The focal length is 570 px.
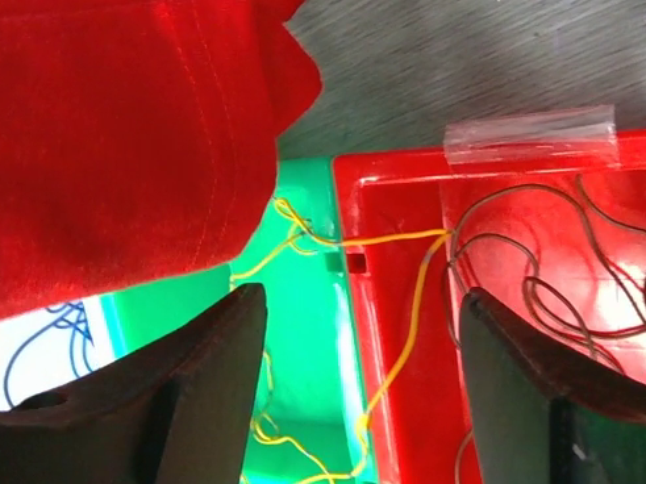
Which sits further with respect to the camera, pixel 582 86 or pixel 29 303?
pixel 582 86

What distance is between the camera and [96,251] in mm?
112

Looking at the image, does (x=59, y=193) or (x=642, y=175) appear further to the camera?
(x=642, y=175)

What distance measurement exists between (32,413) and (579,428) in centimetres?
6.2

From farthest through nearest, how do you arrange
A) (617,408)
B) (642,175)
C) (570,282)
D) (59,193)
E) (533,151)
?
(570,282) > (642,175) > (533,151) > (59,193) > (617,408)

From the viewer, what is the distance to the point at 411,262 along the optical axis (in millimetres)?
207

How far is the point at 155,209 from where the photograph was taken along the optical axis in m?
0.12

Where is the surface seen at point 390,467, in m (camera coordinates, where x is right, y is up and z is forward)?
(0.024, -0.080, 0.202)

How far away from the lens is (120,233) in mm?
115

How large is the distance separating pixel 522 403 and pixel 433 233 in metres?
0.13

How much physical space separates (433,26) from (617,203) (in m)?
0.10

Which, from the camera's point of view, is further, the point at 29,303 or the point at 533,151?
the point at 533,151

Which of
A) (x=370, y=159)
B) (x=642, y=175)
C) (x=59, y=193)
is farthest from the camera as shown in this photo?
(x=642, y=175)

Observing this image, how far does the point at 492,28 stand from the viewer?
0.716 feet

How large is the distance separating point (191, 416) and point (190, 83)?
0.07 meters

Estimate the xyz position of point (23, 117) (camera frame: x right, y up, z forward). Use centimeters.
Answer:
(-4.8, 2.0, 9.6)

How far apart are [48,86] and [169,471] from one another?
0.215ft

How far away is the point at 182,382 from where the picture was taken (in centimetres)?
8.7

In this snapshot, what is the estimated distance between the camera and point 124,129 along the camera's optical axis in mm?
111

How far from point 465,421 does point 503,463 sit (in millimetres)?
151

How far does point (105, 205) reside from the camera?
11.0 cm

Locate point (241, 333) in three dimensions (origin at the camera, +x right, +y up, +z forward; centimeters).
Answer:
(-1.7, -1.9, 12.1)

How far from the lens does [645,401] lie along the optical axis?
2.76 inches
